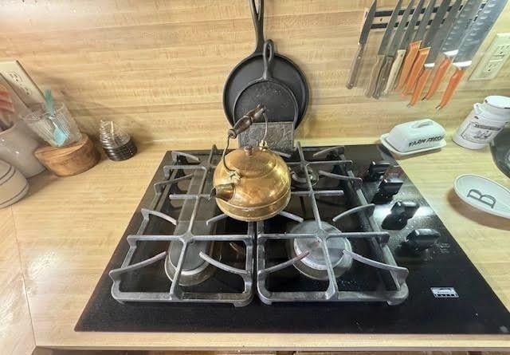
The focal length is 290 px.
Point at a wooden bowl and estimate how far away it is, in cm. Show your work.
Position in the image: (69, 157)
Opposite edges: (39, 160), (100, 155)
Size in the image = √((100 - 39)² + (160 - 155)²) = 61 px
Real size ≈ 17.9 cm
Depth = focal length · real size / size in the image = 290 · 17.9 / 61 = 85.1 cm
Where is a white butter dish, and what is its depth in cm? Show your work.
Position in the image: (410, 152)
Opposite edges: (381, 143), (445, 145)
Size in the image = √((445 - 381)² + (145 - 143)²) = 64 px
Real size ≈ 19.0 cm
Depth = focal length · real size / size in the image = 290 · 19.0 / 64 = 86.1 cm
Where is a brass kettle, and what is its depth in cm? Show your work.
Position in the image: (251, 178)
Opposite edges: (247, 112), (253, 220)
Size in the image = √((253 - 247)² + (220 - 112)²) = 108 px
Real size ≈ 22.2 cm
Depth = focal length · real size / size in the image = 290 · 22.2 / 108 = 59.6 cm
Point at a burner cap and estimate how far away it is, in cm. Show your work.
Position in the image: (316, 251)
Opposite edges: (289, 232), (349, 268)
Size in the image = √((349 - 289)² + (268 - 232)²) = 70 px
Real size ≈ 14.8 cm
Depth = focal length · real size / size in the image = 290 · 14.8 / 70 = 61.3 cm
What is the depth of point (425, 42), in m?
0.720
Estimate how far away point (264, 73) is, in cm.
77.9
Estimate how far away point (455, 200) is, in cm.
71.9
